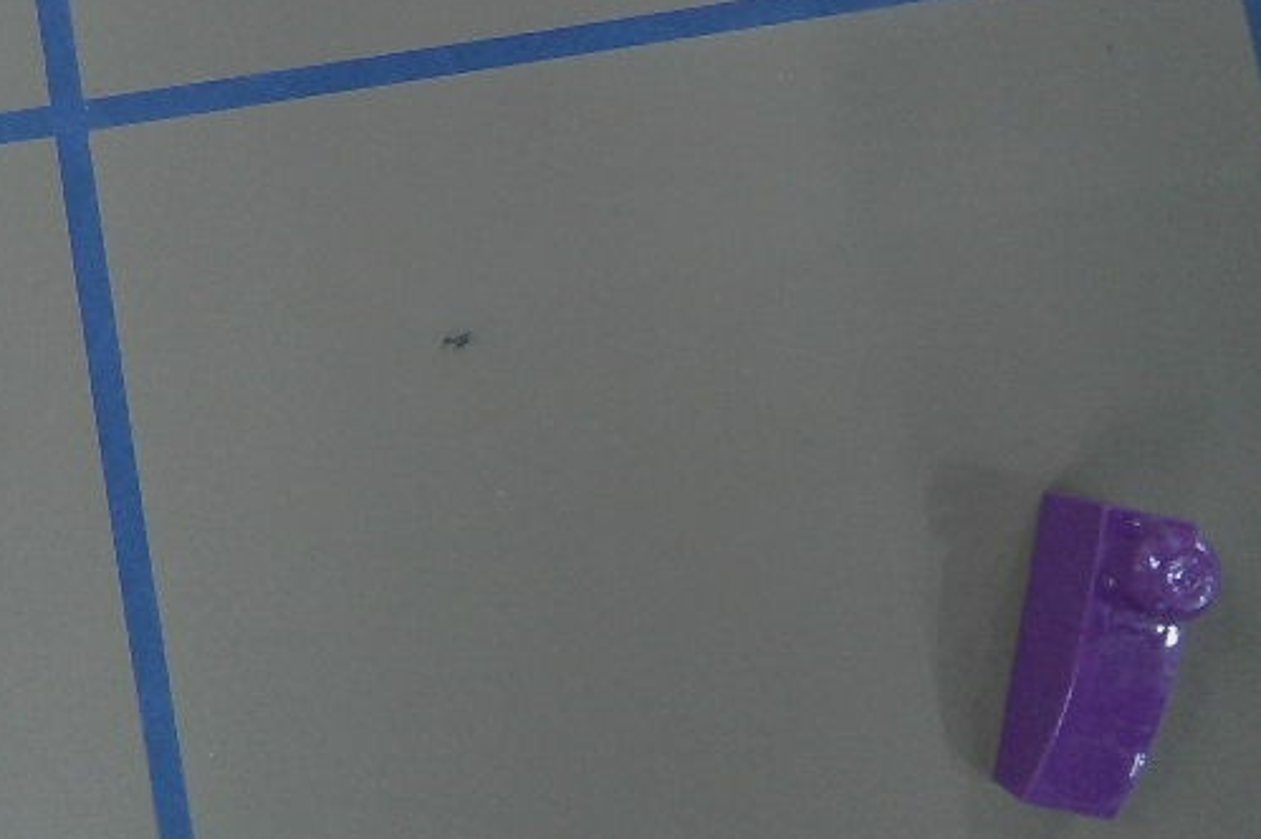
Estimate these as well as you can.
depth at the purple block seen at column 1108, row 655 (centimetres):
34.5
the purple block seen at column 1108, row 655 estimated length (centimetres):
9.2
